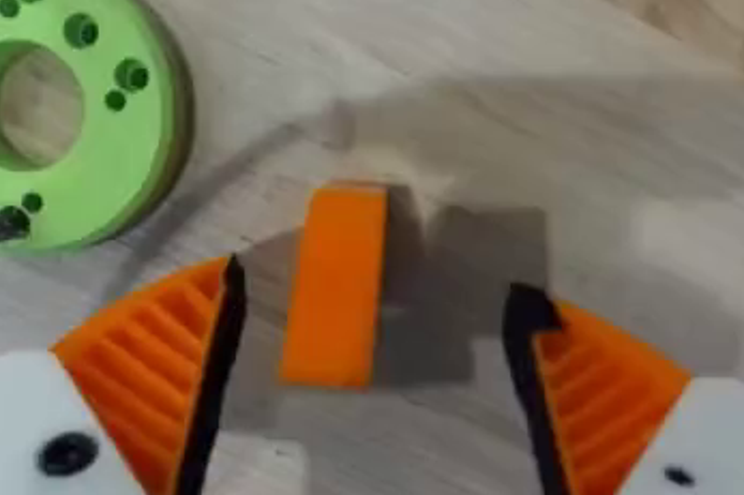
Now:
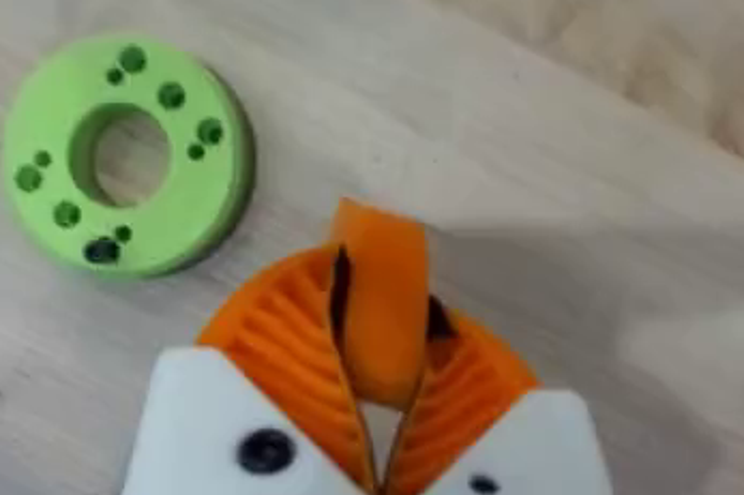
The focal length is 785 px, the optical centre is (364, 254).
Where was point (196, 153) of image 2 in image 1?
[116, 102]
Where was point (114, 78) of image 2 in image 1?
[9, 9]
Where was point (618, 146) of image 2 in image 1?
[635, 82]
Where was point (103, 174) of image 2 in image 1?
[9, 125]
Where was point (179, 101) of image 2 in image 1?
[91, 37]
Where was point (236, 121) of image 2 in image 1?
[165, 60]
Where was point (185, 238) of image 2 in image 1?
[108, 207]
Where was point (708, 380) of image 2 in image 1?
[733, 358]
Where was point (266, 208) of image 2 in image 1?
[209, 164]
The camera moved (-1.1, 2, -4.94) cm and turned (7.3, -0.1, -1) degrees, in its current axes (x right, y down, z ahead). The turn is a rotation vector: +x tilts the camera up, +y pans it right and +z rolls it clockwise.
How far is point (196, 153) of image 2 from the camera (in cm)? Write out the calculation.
In image 1: (116, 102)
Lens distortion: small
Without the rotation = (116, 102) rotated by (-7.3, 0.1, 1) degrees = (123, 200)
Shift in x = 123 - 196 = -73 px
Pixels from centre = 123 - 364 = -241 px
Depth = (focal length × move right - pixels from centre × move ahead) / shift = (785 × (-1.1) - (-241) × (-4.94)) / (-73) = (-863.5 - 1190.54) / (-73) = -2054.04 / (-73) = 28.1 cm
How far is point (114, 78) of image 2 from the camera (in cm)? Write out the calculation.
In image 1: (9, 9)
Lens distortion: small
Without the rotation = (9, 9) rotated by (-7.3, 0.1, 1) degrees = (25, 109)
Shift in x = 25 - 114 = -89 px
Pixels from centre = 25 - 364 = -339 px
Depth = (focal length × move right - pixels from centre × move ahead) / shift = (785 × (-1.1) - (-339) × (-4.94)) / (-89) = (-863.5 - 1674.66) / (-89) = -2538.16 / (-89) = 28.5 cm
